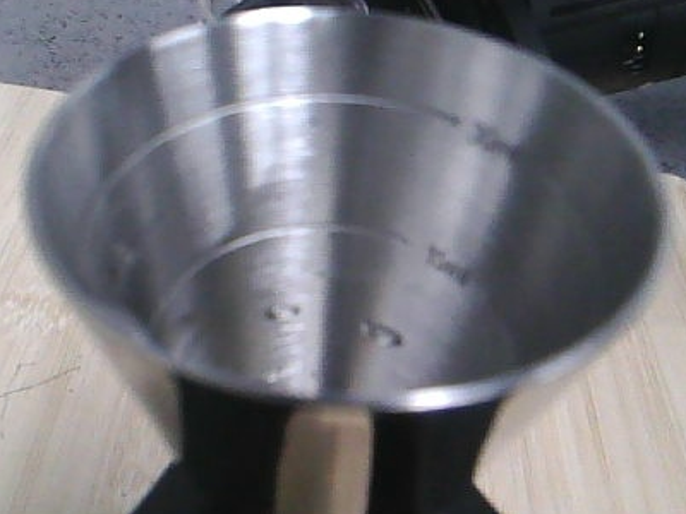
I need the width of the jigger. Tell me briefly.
About 0.047 m.
